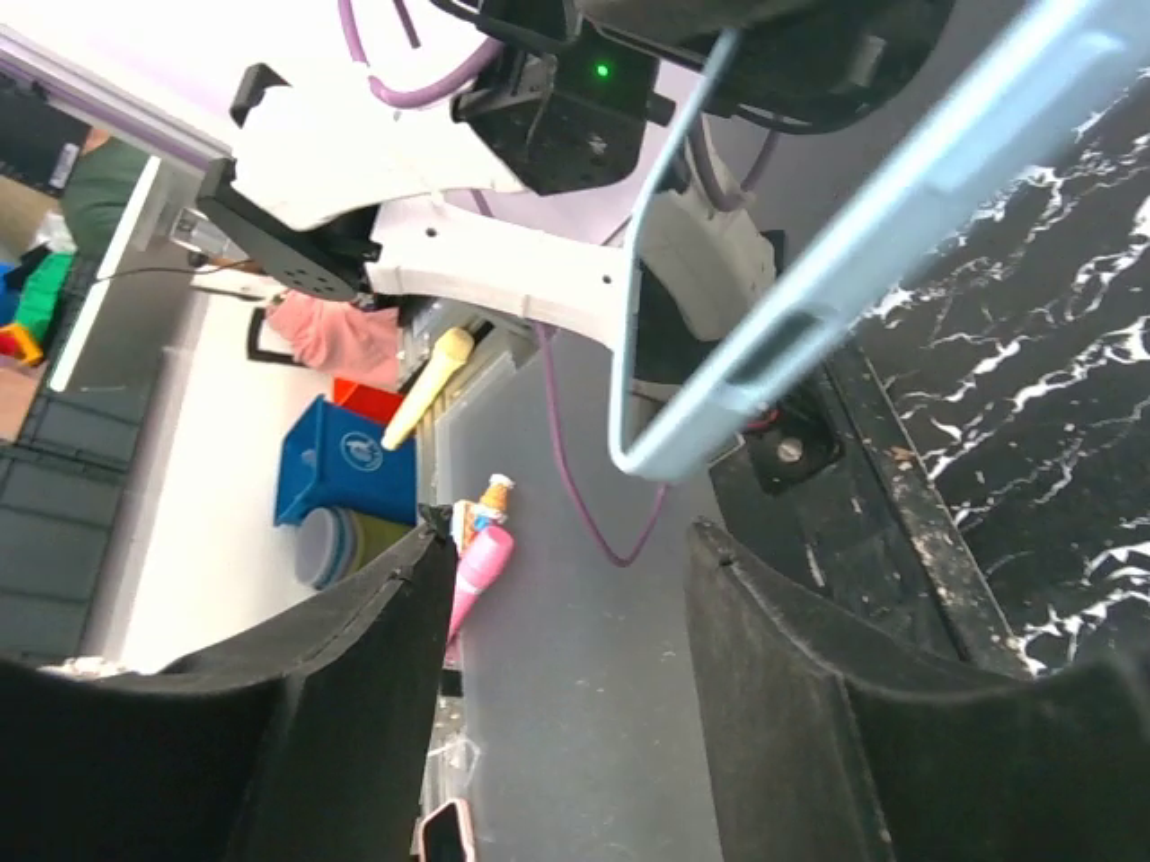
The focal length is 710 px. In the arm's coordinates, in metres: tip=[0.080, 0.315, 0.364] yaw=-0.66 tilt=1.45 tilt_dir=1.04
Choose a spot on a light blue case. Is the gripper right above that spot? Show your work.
Light blue case: at (1068, 54)
Spot straight below the gripper: (1087, 715)
Gap right in the image ≈ 0.106 m (as if seen from straight overhead; perspective puts the point's pixel left of the landing spot)
Gap up in the image ≈ -0.001 m
Image right, in the arm's axes = (cos(yaw), sin(yaw)) = (cos(-0.66), sin(-0.66)) = (0.790, -0.613)
Image up, in the arm's axes = (-sin(yaw), cos(yaw)) = (0.613, 0.790)
Move = gap right × image right + gap up × image up = 0.106 × (0.790, -0.613) + (-0.001) × (0.613, 0.790) = (0.083, -0.066) m
New position = tip + move = (0.080, 0.315) + (0.083, -0.066) = (0.163, 0.249) m
Distance to move = √(0.083² + (-0.066)²) = 0.106 m
Lined up (within 0.02 m)? 0.106 ≥ 0.02, so no
